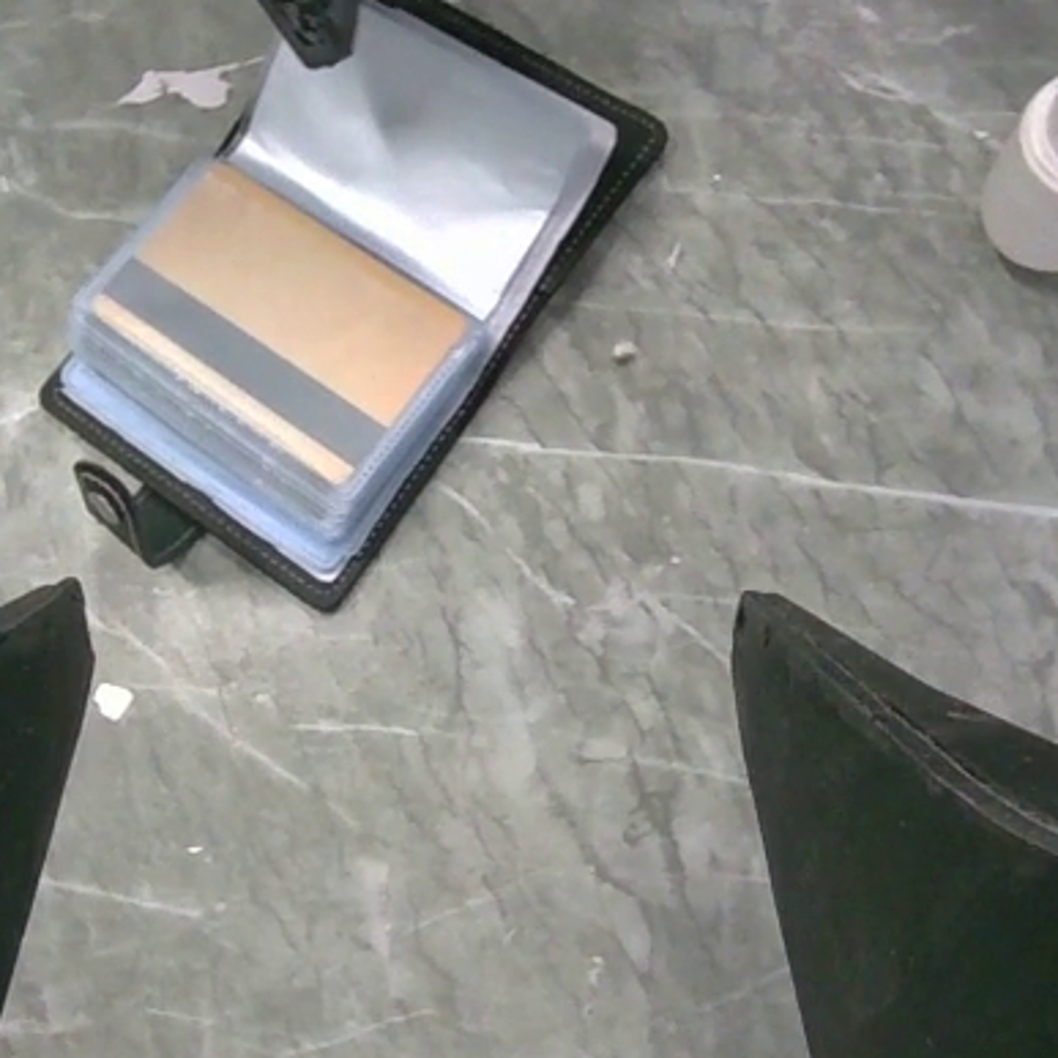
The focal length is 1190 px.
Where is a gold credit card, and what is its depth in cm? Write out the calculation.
Pixel: (269, 313)
Opposite edges: (221, 405), (336, 236)
Size in the image = √((336 − 221)² + (405 − 236)²) = 204 px
Actual size ≈ 5.4 cm
Depth = focal length × actual size / size in the image = 1190 × 5.4 / 204 = 31.5 cm
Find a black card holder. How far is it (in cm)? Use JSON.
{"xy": [157, 512], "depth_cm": 31.4}
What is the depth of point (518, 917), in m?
0.282
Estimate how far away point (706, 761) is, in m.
0.283
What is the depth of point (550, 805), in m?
0.286
